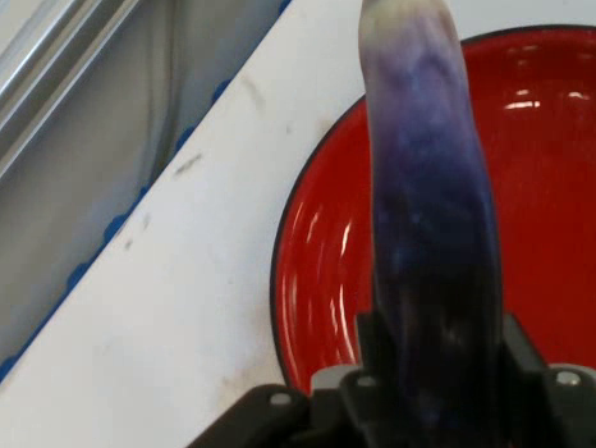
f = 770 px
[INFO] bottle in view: No.
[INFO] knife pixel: Not visible.
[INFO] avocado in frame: No.
[INFO] the eggplant located at (x=425, y=172) z distance from camera: 15.5 centimetres.
